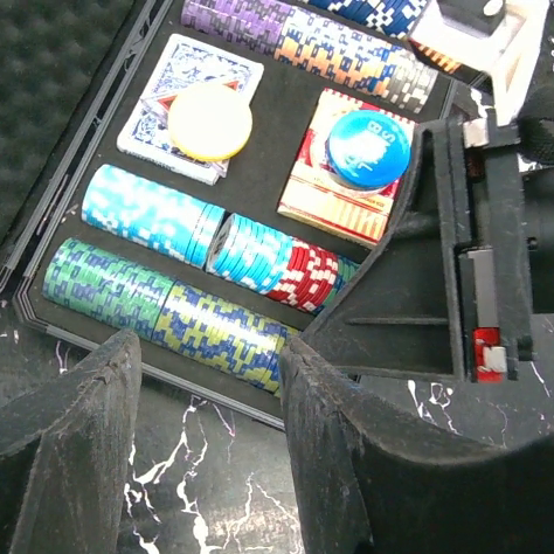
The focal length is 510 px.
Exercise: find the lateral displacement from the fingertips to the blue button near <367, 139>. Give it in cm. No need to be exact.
9cm right
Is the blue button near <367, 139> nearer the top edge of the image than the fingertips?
yes
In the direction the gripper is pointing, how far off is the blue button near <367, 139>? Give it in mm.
roughly 177mm
